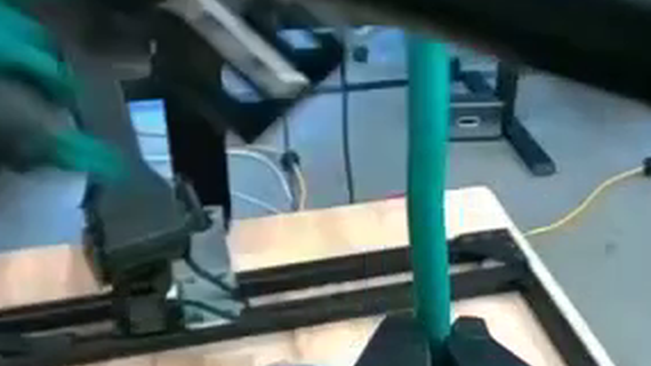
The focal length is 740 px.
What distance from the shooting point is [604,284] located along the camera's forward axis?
6.463ft

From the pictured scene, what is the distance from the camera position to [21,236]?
7.063ft

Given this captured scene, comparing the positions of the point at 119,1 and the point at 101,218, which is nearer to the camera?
the point at 119,1

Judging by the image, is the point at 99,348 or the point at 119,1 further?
the point at 99,348

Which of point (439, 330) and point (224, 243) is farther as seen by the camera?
point (224, 243)

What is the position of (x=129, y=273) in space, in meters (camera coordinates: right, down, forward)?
(-0.172, 0.080, 0.657)

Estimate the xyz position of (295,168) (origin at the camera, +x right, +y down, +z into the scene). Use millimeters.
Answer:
(-94, -47, 2472)

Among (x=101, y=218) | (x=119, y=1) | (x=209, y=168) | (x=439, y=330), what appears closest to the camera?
(x=439, y=330)

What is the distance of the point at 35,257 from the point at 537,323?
529 millimetres

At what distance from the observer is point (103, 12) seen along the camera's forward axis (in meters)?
0.23

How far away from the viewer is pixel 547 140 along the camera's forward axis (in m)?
2.63

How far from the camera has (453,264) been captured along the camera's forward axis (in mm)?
766

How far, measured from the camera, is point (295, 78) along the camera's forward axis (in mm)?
243

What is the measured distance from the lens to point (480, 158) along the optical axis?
2.53 m

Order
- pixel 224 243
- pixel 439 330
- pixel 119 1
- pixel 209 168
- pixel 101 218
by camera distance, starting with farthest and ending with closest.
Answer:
pixel 209 168 > pixel 224 243 > pixel 101 218 > pixel 119 1 > pixel 439 330

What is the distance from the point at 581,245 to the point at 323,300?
1.59 metres

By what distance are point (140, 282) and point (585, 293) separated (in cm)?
155.3

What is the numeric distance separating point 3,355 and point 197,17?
1.701 feet

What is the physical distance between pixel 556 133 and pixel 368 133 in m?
0.68

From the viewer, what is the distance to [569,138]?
262.6 cm

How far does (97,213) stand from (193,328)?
0.474 feet

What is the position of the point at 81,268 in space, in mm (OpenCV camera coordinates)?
(-255, 91, 784)

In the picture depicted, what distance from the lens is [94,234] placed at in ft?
2.07
